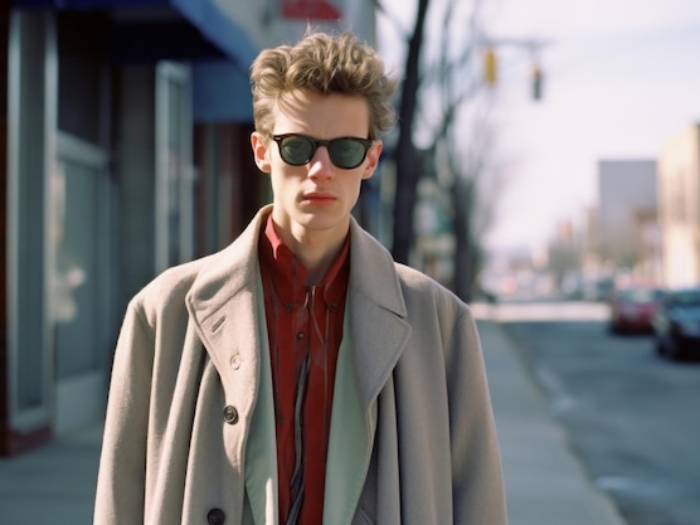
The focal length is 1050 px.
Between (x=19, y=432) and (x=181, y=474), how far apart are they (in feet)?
21.9

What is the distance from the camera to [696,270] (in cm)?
6258

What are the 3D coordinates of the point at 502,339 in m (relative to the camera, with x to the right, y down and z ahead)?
(3.84, 1.93, 26.25)

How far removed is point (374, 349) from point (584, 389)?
14.0 m

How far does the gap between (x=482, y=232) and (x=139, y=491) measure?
7043cm

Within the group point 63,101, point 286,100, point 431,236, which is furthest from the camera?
point 431,236

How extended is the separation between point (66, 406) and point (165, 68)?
15.1ft

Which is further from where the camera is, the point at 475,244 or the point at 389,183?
the point at 475,244

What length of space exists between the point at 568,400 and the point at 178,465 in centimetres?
1263

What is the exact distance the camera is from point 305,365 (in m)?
2.30

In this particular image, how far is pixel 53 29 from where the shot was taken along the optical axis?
9370 millimetres

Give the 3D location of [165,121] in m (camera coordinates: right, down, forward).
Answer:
(-2.16, -1.65, 12.28)

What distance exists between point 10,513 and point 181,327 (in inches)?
182

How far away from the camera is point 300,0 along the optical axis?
46.5 ft

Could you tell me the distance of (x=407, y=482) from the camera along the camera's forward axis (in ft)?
7.60

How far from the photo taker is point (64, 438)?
9.49 m

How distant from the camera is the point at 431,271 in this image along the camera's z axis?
56.2 meters

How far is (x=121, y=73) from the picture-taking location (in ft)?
38.0

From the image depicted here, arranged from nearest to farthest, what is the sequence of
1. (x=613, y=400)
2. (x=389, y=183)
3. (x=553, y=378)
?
1. (x=613, y=400)
2. (x=553, y=378)
3. (x=389, y=183)

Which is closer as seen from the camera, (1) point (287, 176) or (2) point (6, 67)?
(1) point (287, 176)

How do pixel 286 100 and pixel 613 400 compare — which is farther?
pixel 613 400

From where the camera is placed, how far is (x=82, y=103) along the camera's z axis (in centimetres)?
1051

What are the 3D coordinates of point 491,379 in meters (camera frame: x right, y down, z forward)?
(2.24, 1.85, 16.51)
